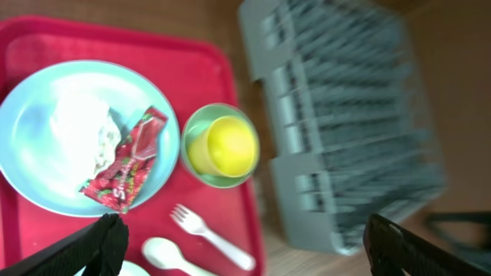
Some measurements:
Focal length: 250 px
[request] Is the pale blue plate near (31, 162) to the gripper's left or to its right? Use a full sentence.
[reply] Relative to my fingers, the pale blue plate near (31, 162) is on my left.
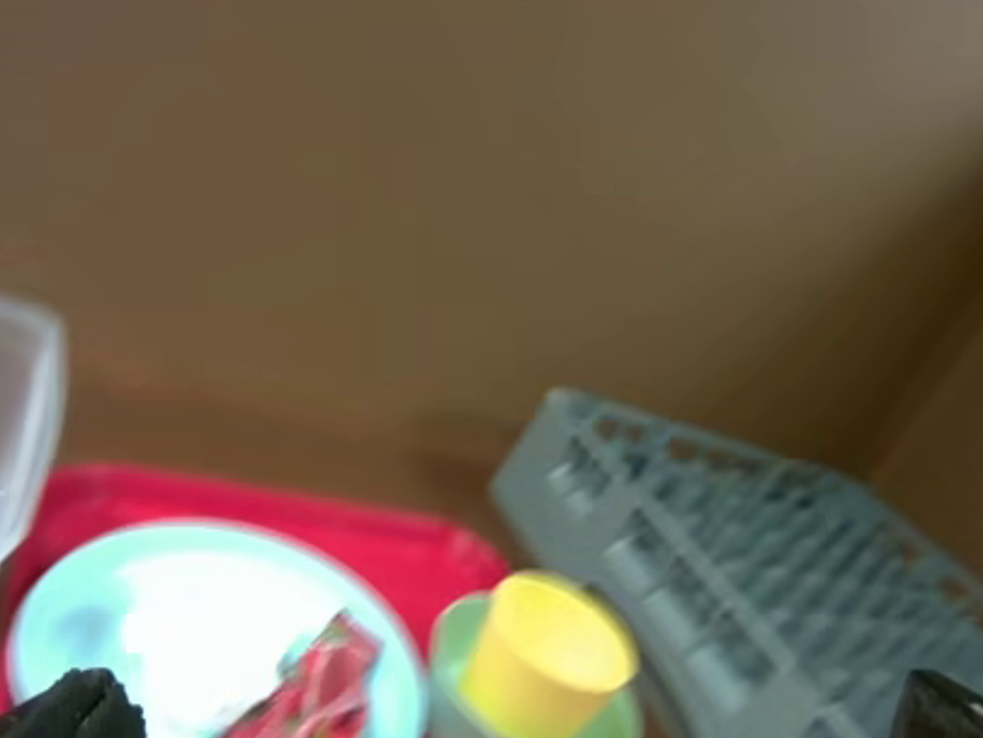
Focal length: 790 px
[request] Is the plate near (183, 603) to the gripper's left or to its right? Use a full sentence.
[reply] Relative to my fingers, the plate near (183, 603) is on my left.
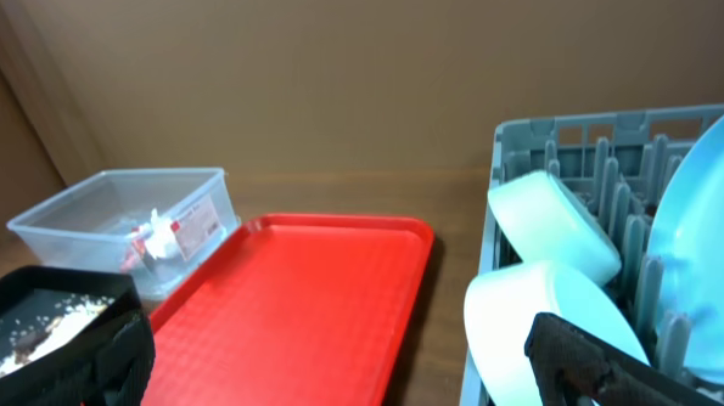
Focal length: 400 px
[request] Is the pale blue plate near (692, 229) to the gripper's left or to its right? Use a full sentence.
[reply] Relative to my fingers, the pale blue plate near (692, 229) is on my right.
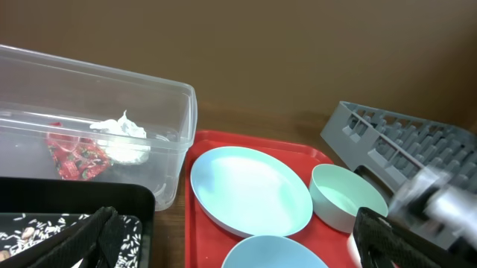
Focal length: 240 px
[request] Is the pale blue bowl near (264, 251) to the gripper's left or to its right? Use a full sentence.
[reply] Relative to my fingers, the pale blue bowl near (264, 251) is on my right.
